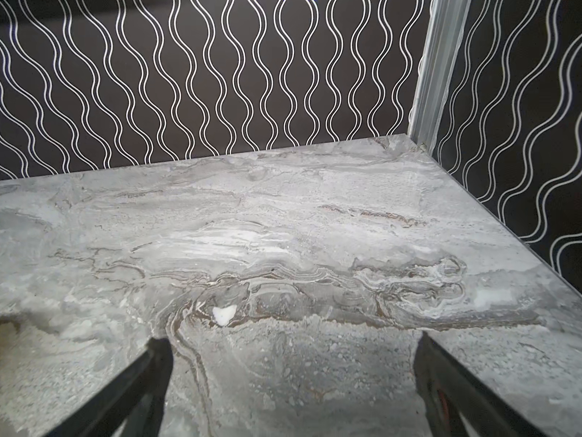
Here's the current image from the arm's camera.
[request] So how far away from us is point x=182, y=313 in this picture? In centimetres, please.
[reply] 22.0 cm
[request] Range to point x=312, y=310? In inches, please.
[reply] 8.2 in
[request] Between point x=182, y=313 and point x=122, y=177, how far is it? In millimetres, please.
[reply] 315 mm
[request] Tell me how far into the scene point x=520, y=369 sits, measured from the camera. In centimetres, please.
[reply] 16.1 cm
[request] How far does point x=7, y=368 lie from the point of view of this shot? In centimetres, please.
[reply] 20.0 cm
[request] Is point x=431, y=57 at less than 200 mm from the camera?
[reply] no
